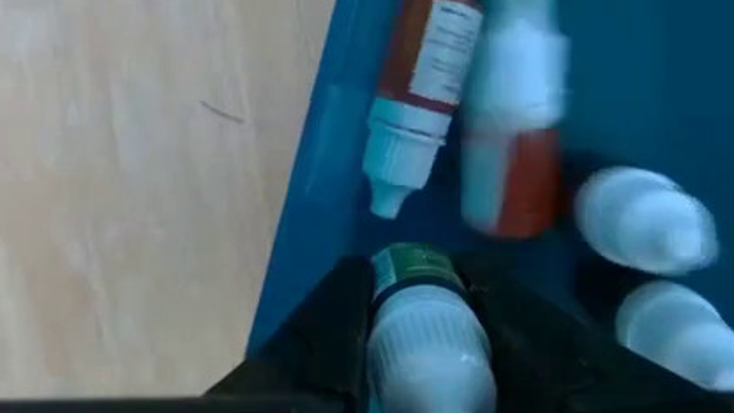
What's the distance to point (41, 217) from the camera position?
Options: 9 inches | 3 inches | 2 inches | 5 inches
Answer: 5 inches
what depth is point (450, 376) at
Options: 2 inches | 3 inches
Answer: 3 inches
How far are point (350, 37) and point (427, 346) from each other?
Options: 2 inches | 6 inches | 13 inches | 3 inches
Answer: 3 inches
